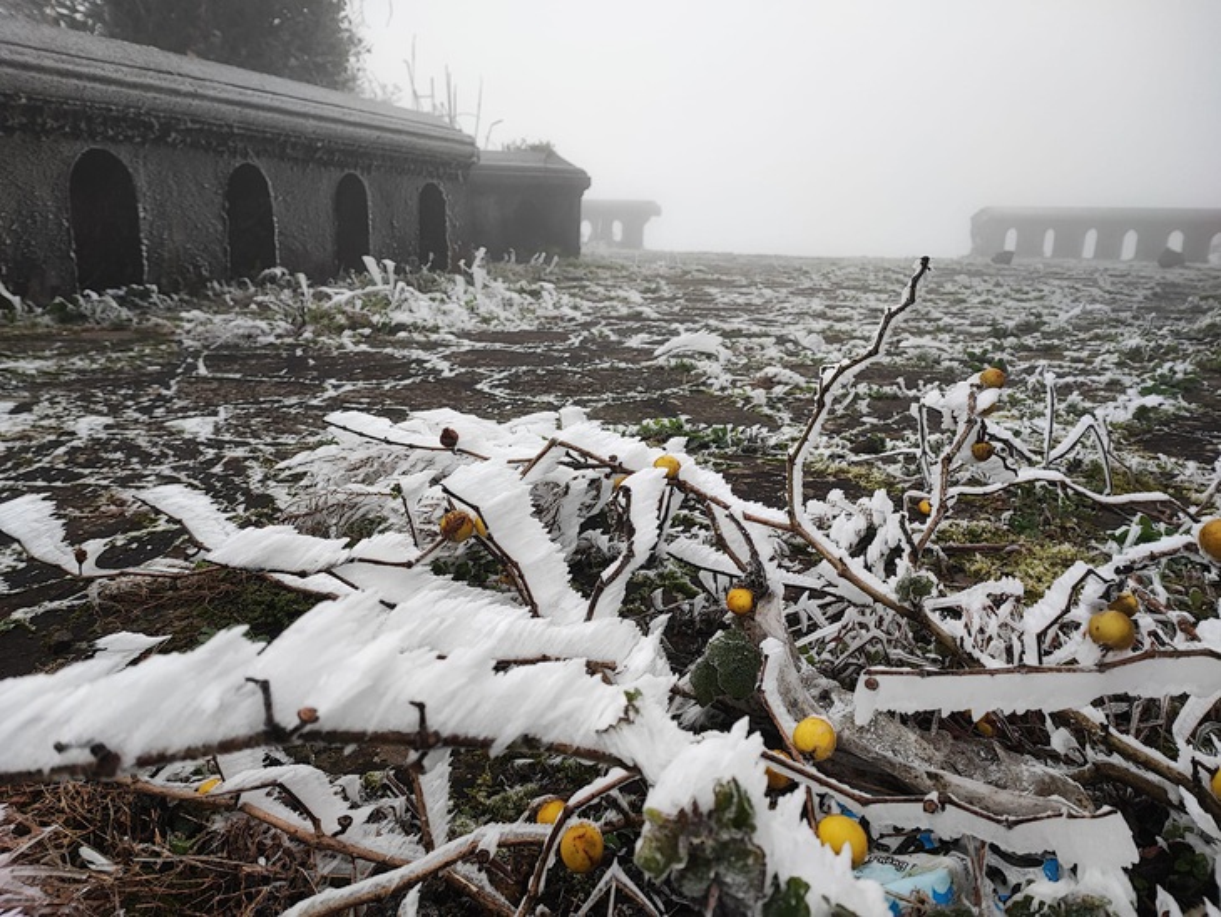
Operator: Give the depth of the stone arch opening at <104, 223> relative to the camera. Answer in m. Just the number.
Robot: 3.35
Operator: Before I pick it up, is the stone arch opening at <104, 223> wider than 0.34m? Reply YES or NO.
Robot: NO
Operator: how long the stone arch opening at <104, 223> is? Answer in m. Just the number.
Robot: 0.52
